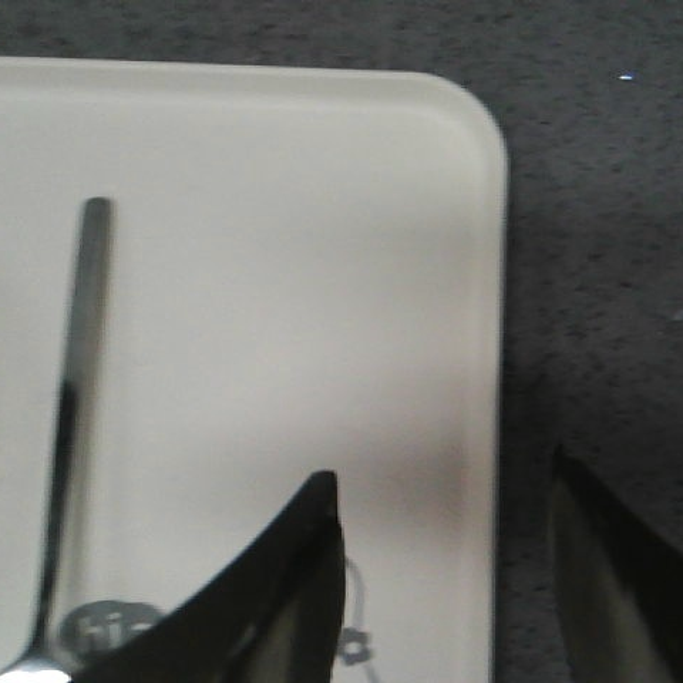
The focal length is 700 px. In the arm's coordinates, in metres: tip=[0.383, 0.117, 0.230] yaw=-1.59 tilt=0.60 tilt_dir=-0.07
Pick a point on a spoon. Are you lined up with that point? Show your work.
Spoon: at (34, 662)
Spot straight below the gripper: (439, 507)
Error right in the picture ~ -0.121 m
Error up in the picture ~ -0.041 m
Picture right, in the arm's axes = (cos(yaw), sin(yaw)) = (cos(-1.59), sin(-1.59)) = (-0.019, -1.000)
Picture up, in the arm's axes = (-sin(yaw), cos(yaw)) = (1.000, -0.019)
Move = error right * picture right + error up * picture up = -0.121 * (-0.019, -1.000) + (-0.041) * (1.000, -0.019) = (-0.039, 0.122) m
Goal = tip + move = (0.383, 0.117) + (-0.039, 0.122) = (0.344, 0.239) m
Distance to move = sqrt((-0.039)**2 + 0.122**2) = 0.128 m
Lined up (within 0.02 m)? 0.128 >= 0.02, so no
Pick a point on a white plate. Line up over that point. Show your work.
White plate: at (303, 316)
Spot straight below the gripper: (439, 507)
Error right in the picture ~ -0.044 m
Error up in the picture ~ 0.063 m
Picture right, in the arm's axes = (cos(yaw), sin(yaw)) = (cos(-1.59), sin(-1.59)) = (-0.019, -1.000)
Picture up, in the arm's axes = (-sin(yaw), cos(yaw)) = (1.000, -0.019)
Move = error right * picture right + error up * picture up = -0.044 * (-0.019, -1.000) + 0.063 * (1.000, -0.019) = (0.064, 0.043) m
Goal = tip + move = (0.383, 0.117) + (0.064, 0.043) = (0.447, 0.160) m
Distance to move = sqrt(0.064**2 + 0.043**2) = 0.077 m
Already lined up (within 0.02 m)? 0.077 >= 0.02, so no
